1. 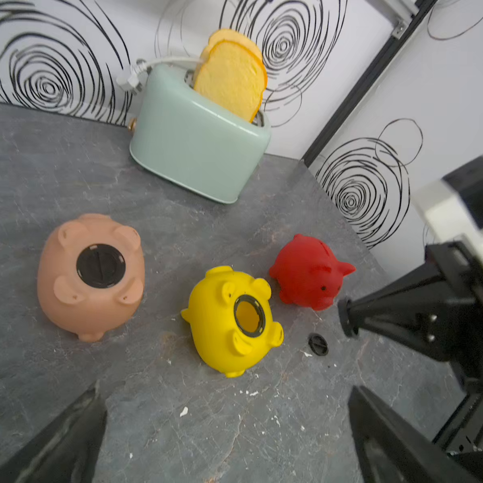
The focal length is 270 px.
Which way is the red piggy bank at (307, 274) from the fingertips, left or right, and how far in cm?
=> Right: 13.0 cm.
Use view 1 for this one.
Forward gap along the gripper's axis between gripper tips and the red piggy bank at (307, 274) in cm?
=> About 29.7 cm.
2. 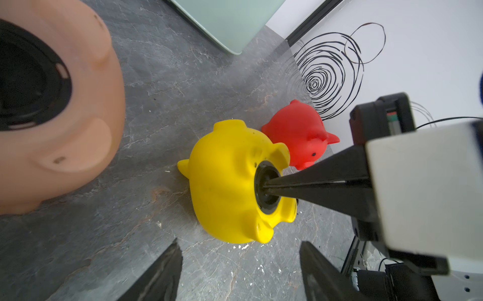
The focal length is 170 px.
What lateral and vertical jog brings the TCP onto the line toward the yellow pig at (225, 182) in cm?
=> Left: 1.2 cm, up: 0.6 cm.
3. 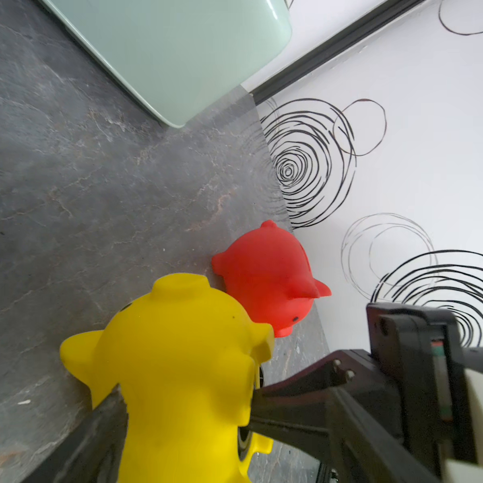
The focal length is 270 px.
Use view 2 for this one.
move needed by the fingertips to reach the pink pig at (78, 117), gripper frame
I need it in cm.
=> Left: 7.7 cm, up: 6.6 cm, forward: 1.6 cm.
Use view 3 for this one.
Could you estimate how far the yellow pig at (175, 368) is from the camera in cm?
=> About 12.2 cm.
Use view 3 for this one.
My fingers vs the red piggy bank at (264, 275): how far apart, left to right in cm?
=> Right: 4.1 cm.
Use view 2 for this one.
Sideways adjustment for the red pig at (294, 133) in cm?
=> Right: 9.5 cm.
